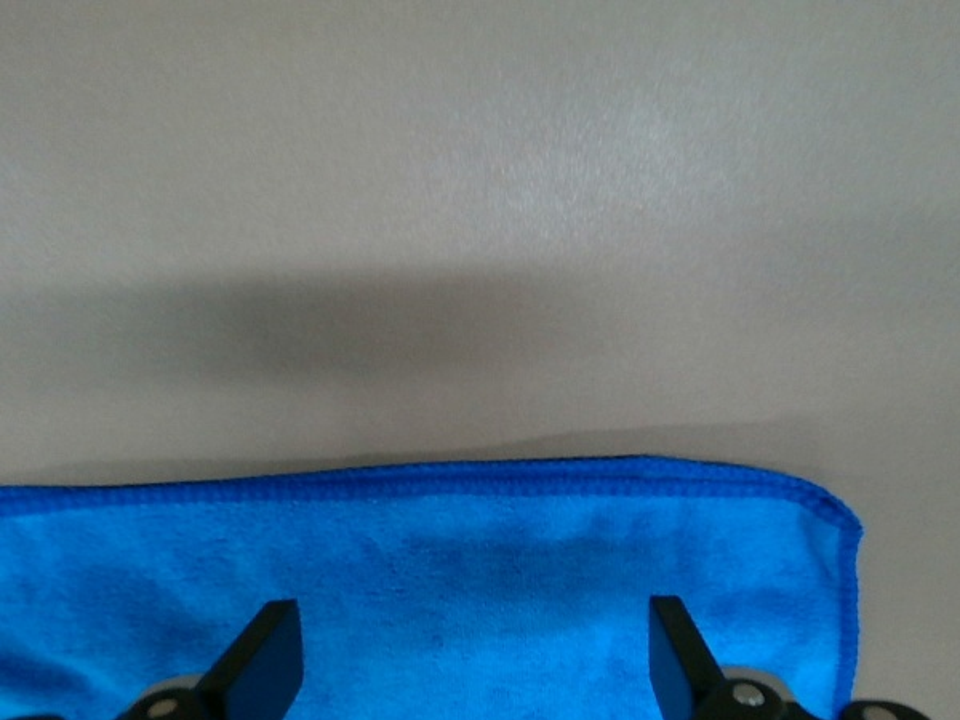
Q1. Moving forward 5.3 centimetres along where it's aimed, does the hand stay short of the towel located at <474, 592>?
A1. no

